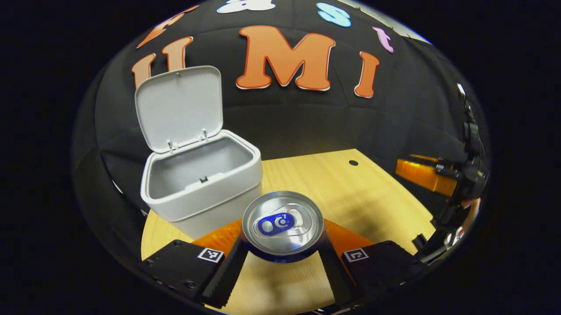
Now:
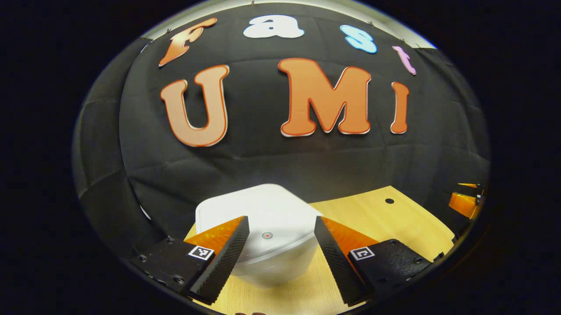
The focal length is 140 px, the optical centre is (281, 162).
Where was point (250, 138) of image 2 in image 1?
hidden
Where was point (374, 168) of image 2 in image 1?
[337, 127]
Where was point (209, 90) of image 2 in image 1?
[172, 57]
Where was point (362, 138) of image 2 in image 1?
[321, 95]
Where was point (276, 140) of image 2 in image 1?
[232, 94]
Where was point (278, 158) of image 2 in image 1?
[234, 112]
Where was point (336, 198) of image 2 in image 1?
[297, 156]
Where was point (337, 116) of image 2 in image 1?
[294, 72]
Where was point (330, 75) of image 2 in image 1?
[290, 38]
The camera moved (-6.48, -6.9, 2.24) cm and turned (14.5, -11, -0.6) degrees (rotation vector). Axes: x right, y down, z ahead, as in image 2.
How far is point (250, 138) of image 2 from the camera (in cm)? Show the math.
Match in image 1: hidden, so can't triangulate
Depth ≈ 46.4 cm
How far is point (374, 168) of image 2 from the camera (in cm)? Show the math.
Match in image 1: (337, 127)
Lens distortion: too large to triangulate
Depth ≈ 61.1 cm
